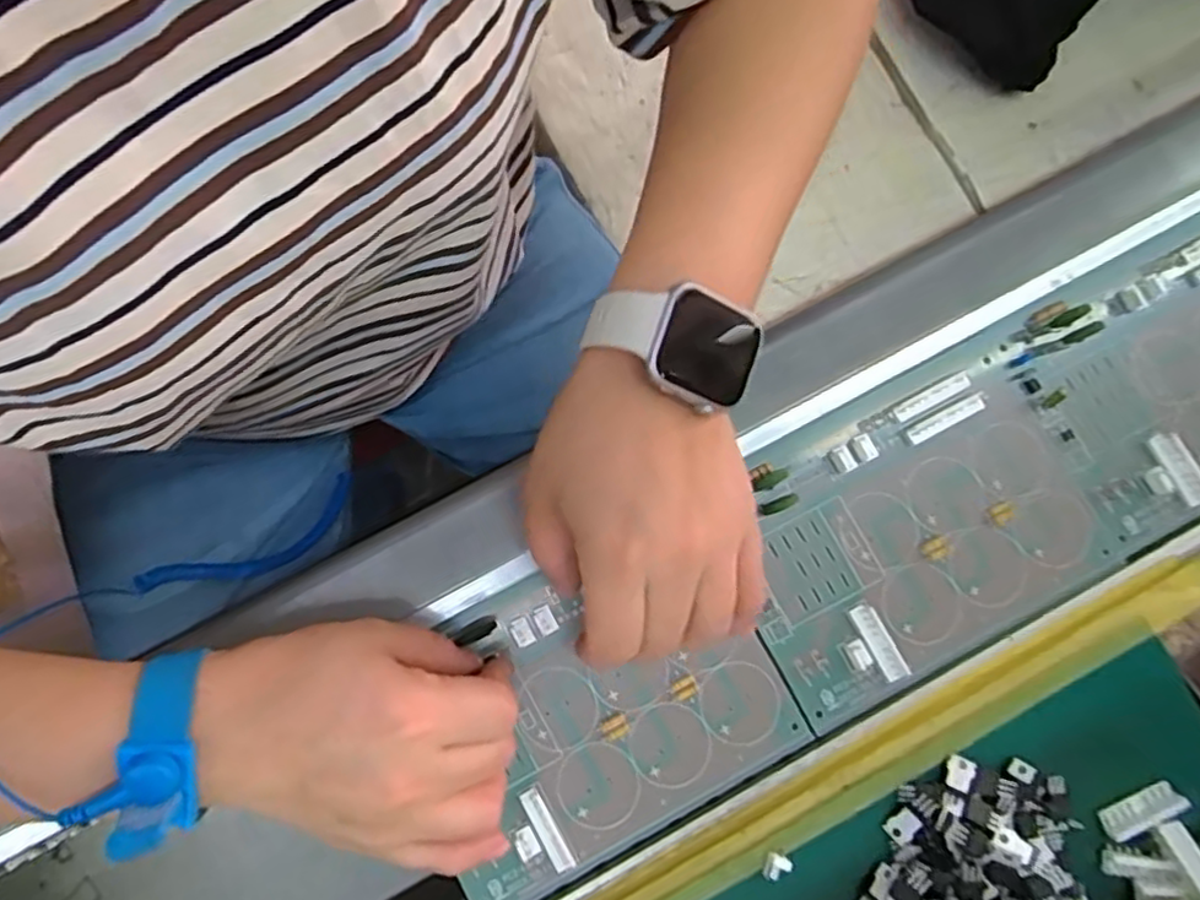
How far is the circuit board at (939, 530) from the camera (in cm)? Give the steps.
Edges: (760, 638), (1071, 459)
Real span ≈ 16.3 cm
Span in the image = sqrt((1071 - 760)^2 + (638 - 459)^2) = 359 px
Focal length ≈ 760 px
Depth = focal length * real span / span in the image = 760 * 16.3 / 359 = 34.5 cm
